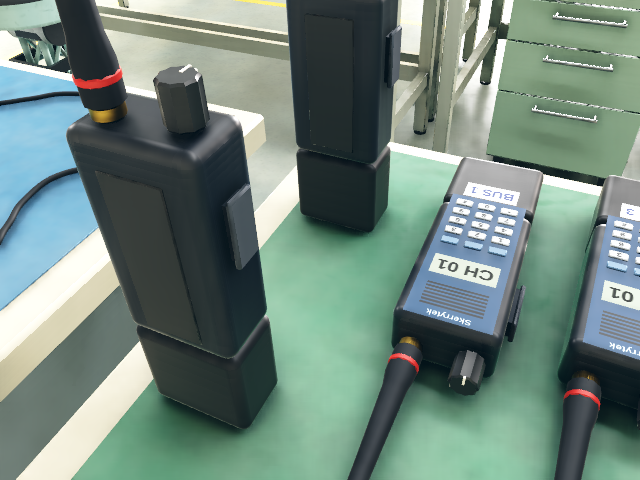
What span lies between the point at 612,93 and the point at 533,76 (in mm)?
222

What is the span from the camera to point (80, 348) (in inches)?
23.27

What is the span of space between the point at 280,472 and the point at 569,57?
65.14 inches

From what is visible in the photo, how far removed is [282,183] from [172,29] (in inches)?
85.60

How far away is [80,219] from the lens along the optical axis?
46.1 cm

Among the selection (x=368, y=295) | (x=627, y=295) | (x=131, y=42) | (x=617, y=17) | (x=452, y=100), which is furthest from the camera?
(x=131, y=42)

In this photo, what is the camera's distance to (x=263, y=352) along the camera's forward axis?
11.86 inches

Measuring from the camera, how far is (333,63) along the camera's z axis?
356mm

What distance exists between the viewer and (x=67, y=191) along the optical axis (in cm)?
49.1

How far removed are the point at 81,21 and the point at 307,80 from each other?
0.20m

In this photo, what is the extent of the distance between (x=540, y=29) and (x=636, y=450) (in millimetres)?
1570

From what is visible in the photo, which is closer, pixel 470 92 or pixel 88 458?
pixel 88 458

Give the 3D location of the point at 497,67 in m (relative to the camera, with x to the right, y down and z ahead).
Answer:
(0.801, -0.779, 2.609)

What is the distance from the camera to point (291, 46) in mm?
364

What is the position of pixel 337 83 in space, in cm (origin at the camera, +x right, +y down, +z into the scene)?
(1.1, -9.8, 36.3)

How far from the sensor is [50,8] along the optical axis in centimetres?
131.8

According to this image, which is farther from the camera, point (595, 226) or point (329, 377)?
point (595, 226)

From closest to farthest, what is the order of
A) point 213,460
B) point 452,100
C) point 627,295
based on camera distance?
point 213,460 → point 627,295 → point 452,100

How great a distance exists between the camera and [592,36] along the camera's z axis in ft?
5.18

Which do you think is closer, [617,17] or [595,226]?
[595,226]

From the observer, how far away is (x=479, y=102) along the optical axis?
236.7 cm

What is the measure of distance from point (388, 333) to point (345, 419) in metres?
0.07

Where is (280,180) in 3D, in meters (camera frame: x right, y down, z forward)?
(-0.136, -0.205, 1.993)
